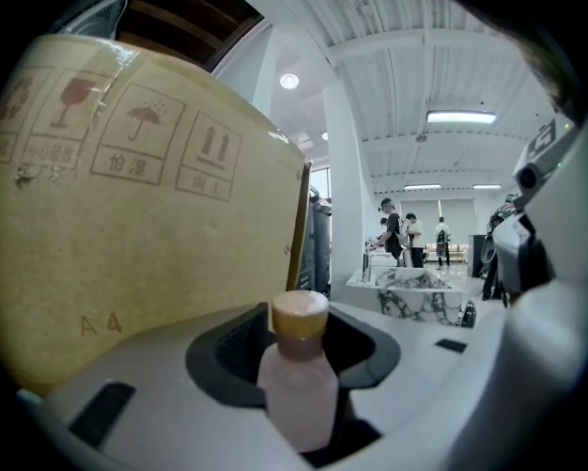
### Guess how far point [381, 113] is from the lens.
about 154.3cm

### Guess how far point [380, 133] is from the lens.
about 198.8cm

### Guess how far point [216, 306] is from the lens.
about 12.1cm

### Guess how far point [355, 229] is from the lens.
about 100.4cm

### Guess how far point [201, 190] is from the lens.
about 10.0cm

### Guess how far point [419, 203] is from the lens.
about 419.8cm

